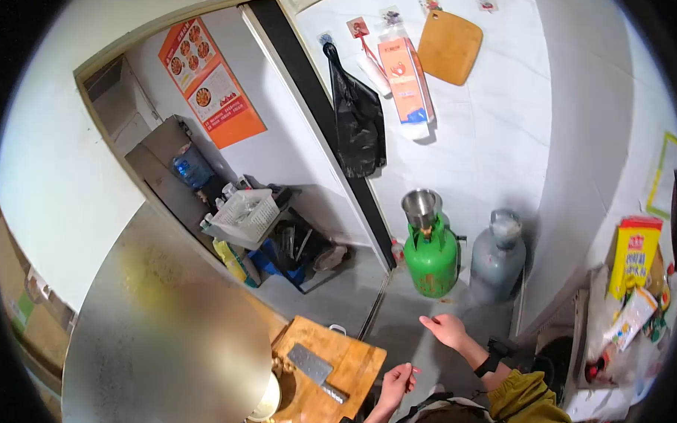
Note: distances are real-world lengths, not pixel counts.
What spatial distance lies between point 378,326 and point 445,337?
1.189m

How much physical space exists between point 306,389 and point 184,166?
2148 mm

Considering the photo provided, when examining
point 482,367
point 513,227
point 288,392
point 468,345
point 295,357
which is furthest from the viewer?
point 513,227

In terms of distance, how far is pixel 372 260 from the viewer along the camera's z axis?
1.830 meters

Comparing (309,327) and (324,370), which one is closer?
(324,370)

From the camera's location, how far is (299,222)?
2.018 metres

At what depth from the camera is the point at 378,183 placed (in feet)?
4.343

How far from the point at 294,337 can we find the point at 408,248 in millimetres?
781

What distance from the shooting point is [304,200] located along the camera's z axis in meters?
1.763

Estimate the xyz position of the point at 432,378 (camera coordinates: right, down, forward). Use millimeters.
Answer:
(539, 955, 972)

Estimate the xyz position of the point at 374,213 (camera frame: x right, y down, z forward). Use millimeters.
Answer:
(227, 10, 1442)

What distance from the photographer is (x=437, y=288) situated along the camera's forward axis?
122.3 cm

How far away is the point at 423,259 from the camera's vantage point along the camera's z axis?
1178mm

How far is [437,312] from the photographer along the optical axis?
50.36 inches

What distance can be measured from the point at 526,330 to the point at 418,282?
0.723 metres

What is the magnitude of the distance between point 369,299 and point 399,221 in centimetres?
62.4

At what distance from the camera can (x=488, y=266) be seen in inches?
36.20

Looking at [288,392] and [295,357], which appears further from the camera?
[295,357]

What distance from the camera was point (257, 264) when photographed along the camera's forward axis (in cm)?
223.6

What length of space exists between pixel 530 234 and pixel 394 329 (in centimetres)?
104.5

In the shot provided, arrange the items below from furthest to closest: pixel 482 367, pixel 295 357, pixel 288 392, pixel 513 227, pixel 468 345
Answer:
1. pixel 513 227
2. pixel 295 357
3. pixel 288 392
4. pixel 468 345
5. pixel 482 367

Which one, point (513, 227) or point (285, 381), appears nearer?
point (285, 381)

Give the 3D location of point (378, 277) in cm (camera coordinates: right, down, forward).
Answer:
(31.4, 51.5, 171.9)
